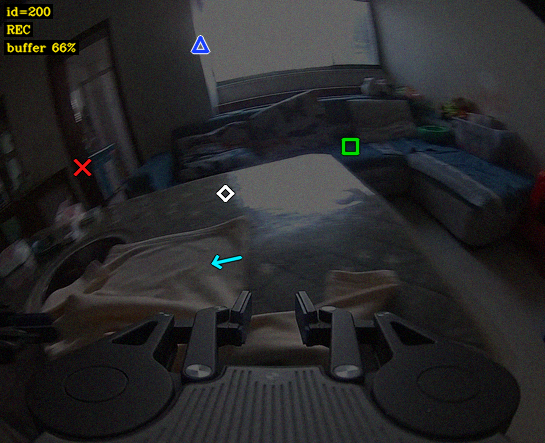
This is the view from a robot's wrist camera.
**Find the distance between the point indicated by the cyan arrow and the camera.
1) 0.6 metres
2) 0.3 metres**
2)

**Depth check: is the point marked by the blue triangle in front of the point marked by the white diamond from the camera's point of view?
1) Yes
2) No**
2)

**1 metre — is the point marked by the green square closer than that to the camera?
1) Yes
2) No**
2)

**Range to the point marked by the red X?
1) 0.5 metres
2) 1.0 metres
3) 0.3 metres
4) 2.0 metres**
4)

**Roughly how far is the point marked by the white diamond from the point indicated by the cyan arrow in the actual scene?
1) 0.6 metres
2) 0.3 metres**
2)

